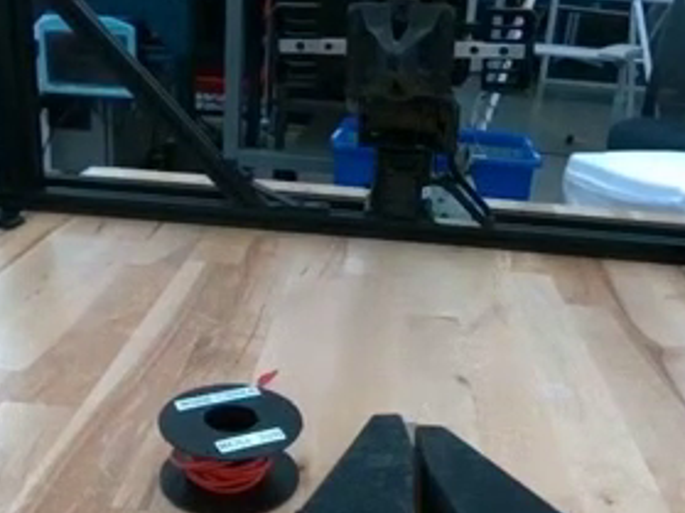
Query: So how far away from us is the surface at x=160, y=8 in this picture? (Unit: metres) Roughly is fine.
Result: It's roughly 2.39 metres from the lens.
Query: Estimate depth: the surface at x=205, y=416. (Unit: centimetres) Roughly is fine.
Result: 37 centimetres or so.
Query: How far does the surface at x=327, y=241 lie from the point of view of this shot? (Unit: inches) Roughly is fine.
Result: The camera is 29 inches from the surface at x=327, y=241.
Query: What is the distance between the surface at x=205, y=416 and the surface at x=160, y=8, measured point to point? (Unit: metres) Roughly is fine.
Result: Close to 2.22 metres.
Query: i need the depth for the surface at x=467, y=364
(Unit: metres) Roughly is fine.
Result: The camera is 0.51 metres from the surface at x=467, y=364.
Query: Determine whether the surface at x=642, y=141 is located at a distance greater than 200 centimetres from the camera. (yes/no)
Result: yes
